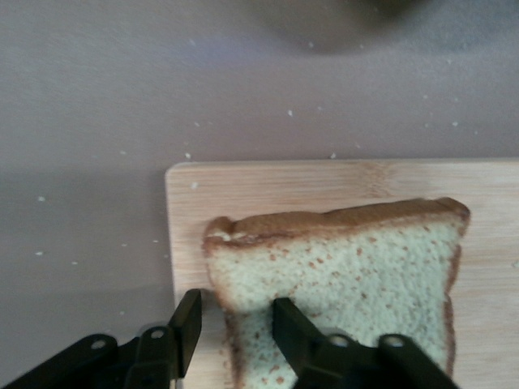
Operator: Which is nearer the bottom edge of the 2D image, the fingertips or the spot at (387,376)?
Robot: the spot at (387,376)
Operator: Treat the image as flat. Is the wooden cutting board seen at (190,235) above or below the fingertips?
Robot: above
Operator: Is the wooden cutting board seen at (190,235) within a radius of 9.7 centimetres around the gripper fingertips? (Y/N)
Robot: Y
